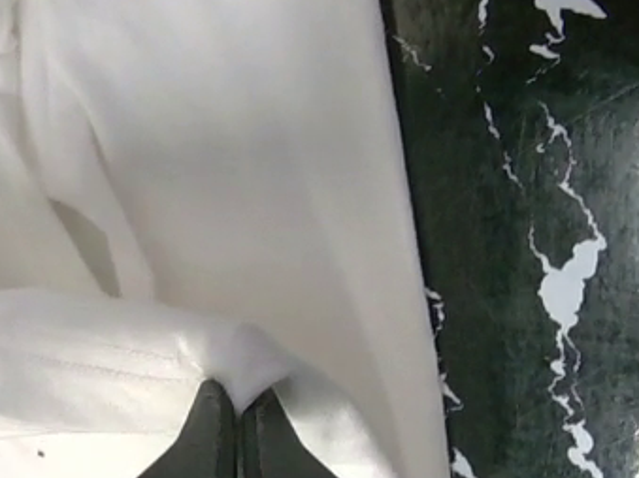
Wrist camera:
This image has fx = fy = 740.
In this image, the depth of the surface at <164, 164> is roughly 21.2cm.
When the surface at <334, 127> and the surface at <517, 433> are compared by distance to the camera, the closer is the surface at <334, 127>.
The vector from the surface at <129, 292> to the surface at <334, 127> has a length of 9.1cm.
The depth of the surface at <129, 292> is 23.5cm.
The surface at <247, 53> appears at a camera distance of 18.8cm.
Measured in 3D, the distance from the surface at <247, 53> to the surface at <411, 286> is 7.7cm.
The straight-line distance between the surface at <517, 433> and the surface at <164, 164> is 13.2cm.
